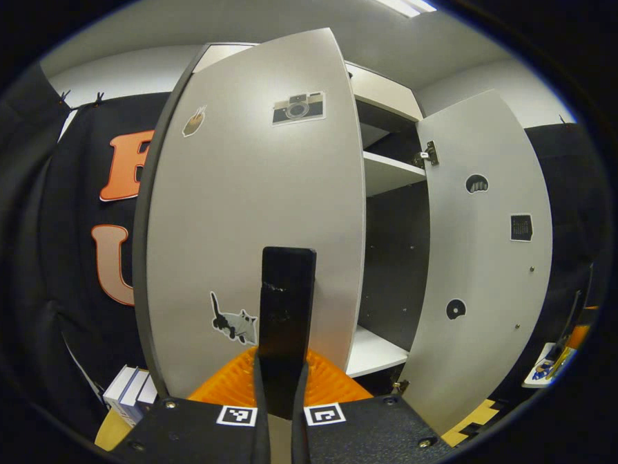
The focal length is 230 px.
range to the surface at <130, 105>	54.2 cm
the surface at <103, 144> z distance from camera	50.2 cm
the surface at <451, 216> rearward offset from the surface at <257, 364>	26.2 cm
